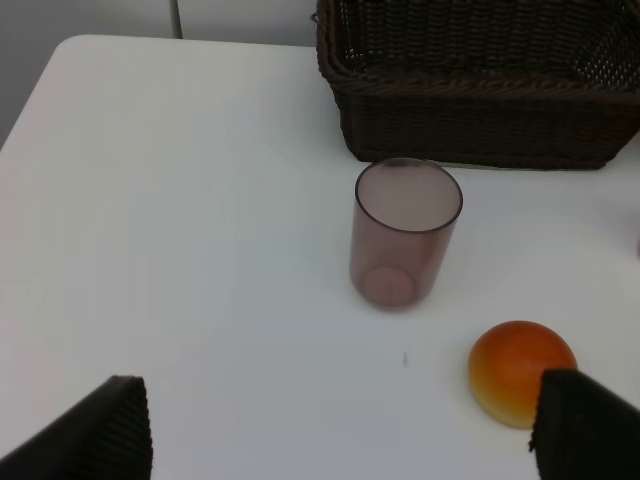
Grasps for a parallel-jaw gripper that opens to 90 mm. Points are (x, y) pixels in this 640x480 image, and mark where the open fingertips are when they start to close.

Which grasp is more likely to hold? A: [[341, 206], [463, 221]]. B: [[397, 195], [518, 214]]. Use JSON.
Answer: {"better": "A", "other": "finger_hits_object"}

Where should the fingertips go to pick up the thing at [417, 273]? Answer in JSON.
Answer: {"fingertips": [[338, 209], [467, 237]]}

